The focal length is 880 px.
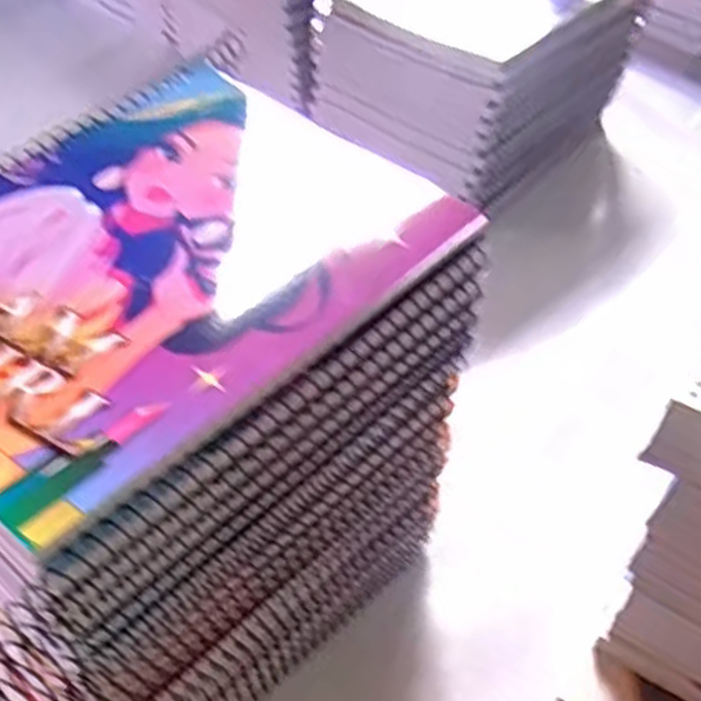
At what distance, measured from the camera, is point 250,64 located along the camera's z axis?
2.348 feet

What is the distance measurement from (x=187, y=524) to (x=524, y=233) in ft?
1.53

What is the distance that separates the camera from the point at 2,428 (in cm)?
23.8

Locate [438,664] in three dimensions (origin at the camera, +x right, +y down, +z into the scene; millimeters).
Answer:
(41, 147, 408)

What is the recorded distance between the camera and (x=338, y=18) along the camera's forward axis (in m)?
0.64

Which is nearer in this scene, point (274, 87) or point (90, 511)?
point (90, 511)

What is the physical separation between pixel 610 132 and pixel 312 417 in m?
0.54

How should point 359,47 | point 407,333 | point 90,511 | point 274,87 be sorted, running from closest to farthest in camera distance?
1. point 90,511
2. point 407,333
3. point 359,47
4. point 274,87

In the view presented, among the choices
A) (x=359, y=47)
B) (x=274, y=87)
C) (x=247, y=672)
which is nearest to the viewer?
(x=247, y=672)

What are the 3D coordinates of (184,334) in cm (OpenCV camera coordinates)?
(-5.1, -0.5, 27.1)

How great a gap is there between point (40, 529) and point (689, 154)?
64.3 cm

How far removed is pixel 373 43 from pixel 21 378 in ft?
1.46

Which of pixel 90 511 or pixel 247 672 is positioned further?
pixel 247 672

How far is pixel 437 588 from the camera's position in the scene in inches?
17.16

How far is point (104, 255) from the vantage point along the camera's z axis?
0.30 m

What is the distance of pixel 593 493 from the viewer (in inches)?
19.36

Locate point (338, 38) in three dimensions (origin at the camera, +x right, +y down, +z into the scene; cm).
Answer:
(-1.0, -21.5, 64.0)

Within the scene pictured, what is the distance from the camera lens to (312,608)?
373 mm

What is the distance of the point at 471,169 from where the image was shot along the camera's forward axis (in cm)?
62.1

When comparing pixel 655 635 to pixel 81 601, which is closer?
pixel 81 601

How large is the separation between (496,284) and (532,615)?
30.1 cm

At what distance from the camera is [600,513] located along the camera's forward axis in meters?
0.48

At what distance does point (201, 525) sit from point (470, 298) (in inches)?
5.41
